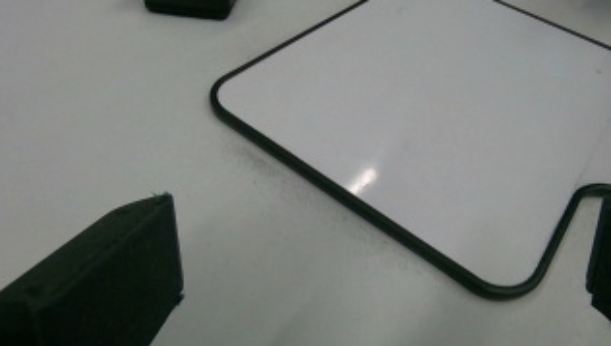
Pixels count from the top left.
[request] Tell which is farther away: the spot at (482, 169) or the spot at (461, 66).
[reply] the spot at (461, 66)
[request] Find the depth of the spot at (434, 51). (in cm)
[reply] 23.2 centimetres
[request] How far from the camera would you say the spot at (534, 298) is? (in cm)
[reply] 13.8 centimetres
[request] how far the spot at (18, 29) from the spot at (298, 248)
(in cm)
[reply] 19.6 centimetres
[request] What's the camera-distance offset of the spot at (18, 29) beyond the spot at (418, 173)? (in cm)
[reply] 6.2 centimetres
